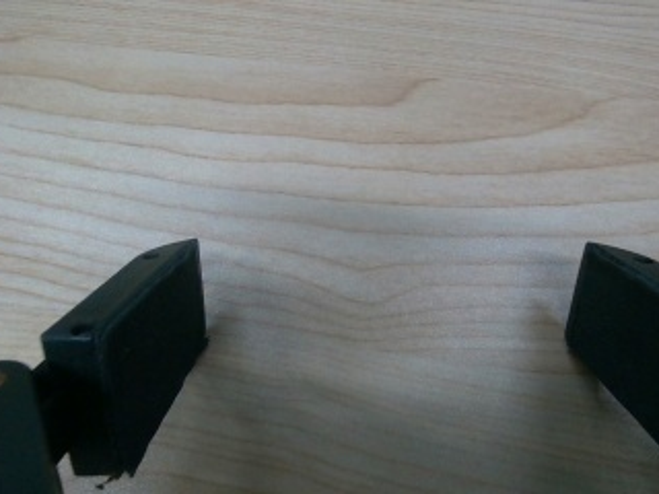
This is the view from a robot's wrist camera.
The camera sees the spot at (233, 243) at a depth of 113mm.
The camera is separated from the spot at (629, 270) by 73mm.
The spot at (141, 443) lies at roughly 69mm from the camera.
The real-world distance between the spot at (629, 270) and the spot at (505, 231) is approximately 40mm.
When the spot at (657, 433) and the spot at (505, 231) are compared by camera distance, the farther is the spot at (505, 231).
